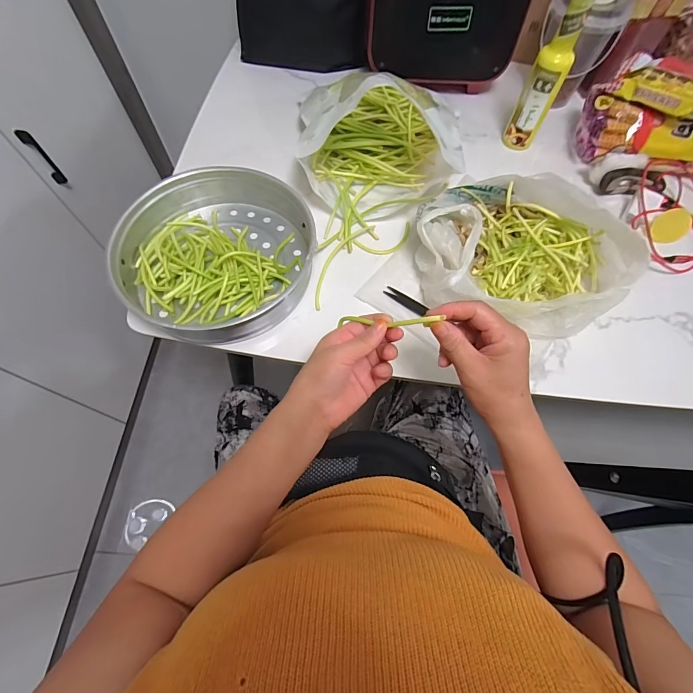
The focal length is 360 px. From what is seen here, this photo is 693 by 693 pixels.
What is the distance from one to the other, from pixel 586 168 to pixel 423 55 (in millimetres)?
349

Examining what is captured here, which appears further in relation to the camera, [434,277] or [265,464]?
[434,277]

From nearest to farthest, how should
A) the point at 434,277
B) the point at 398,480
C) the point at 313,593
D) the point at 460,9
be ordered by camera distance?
the point at 313,593, the point at 398,480, the point at 434,277, the point at 460,9

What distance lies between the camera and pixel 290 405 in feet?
1.049

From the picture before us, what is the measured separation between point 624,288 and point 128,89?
1.246 m

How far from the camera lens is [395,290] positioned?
1.688 ft

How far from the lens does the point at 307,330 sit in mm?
500

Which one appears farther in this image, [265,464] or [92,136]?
[92,136]

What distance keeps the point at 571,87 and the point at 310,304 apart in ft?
2.154

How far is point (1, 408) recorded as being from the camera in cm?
70.5

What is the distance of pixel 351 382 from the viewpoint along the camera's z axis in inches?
13.80

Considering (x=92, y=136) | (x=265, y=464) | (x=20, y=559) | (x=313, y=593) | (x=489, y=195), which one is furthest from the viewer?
(x=92, y=136)

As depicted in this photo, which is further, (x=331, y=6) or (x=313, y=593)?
(x=331, y=6)

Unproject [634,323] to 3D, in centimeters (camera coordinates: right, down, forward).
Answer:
(39.7, -3.2, 50.1)

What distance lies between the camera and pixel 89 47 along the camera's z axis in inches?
33.65

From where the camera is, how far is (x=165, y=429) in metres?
1.160

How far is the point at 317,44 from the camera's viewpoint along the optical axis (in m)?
0.682

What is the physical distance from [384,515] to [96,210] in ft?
3.243

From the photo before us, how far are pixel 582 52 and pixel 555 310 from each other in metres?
0.527

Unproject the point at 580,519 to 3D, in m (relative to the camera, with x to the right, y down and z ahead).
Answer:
(0.199, 0.147, 0.309)

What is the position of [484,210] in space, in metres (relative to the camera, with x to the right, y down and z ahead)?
(0.201, -0.198, 0.531)

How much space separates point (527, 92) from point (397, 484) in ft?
2.043

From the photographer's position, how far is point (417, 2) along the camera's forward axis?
1.939 feet
